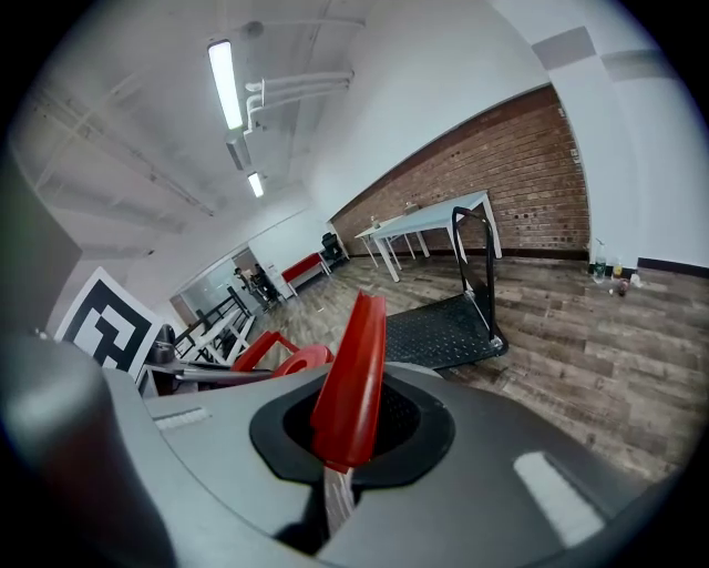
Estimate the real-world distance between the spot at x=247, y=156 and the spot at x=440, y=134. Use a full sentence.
Measured in 3D, the distance from the spot at x=247, y=156 to the spot at x=440, y=134 is 2.69m.
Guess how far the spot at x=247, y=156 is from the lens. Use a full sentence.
The scene depth at the spot at x=247, y=156 is 1.97m.
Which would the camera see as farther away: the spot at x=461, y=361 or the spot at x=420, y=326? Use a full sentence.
Of the spot at x=461, y=361 and the spot at x=420, y=326, the one sitting further away is the spot at x=420, y=326.
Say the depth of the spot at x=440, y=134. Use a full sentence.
In this image, the depth of the spot at x=440, y=134 is roughly 1.21m.
